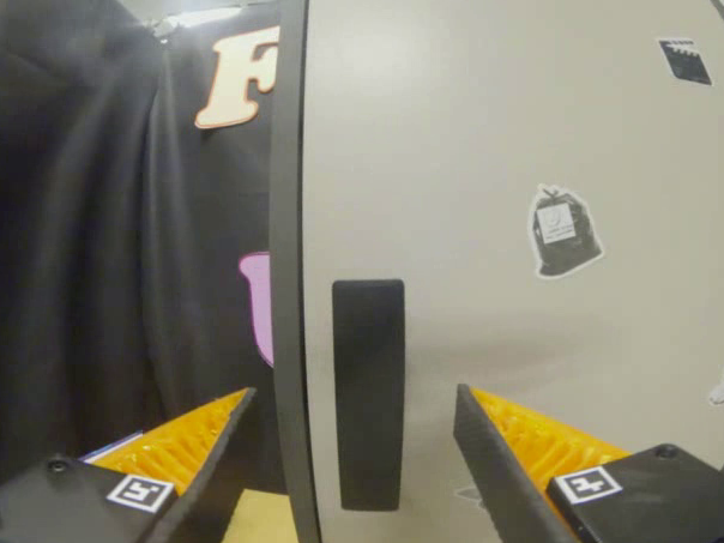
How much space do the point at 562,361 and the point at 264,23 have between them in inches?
38.78

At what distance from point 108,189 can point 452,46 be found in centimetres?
81.4

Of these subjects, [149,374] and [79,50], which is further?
[149,374]

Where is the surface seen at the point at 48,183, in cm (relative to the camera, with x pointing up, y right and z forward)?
(16.8, -58.5, 54.1)

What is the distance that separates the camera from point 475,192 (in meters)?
0.166

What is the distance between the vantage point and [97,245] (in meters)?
0.688

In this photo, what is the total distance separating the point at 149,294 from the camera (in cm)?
82.0

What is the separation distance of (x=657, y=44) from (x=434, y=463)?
0.303 meters

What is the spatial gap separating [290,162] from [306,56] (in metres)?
0.069

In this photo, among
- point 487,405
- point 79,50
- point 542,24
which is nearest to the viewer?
point 487,405

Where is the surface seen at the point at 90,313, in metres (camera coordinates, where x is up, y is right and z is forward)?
(-0.113, -0.552, 0.663)

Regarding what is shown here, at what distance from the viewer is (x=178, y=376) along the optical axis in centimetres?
81.4

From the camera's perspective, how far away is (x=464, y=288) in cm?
16.8

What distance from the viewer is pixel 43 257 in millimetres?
545

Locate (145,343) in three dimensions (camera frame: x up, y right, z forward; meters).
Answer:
(-0.209, -0.515, 0.829)

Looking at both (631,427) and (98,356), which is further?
(98,356)

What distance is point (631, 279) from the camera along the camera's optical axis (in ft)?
0.523

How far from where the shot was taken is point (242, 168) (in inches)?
30.02

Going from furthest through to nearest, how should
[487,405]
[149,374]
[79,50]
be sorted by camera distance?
[149,374] → [79,50] → [487,405]

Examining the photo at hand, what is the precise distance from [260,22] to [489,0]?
2.760 ft

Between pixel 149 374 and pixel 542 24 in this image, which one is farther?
pixel 149 374

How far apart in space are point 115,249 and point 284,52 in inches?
30.09

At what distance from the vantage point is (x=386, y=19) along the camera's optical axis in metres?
0.168
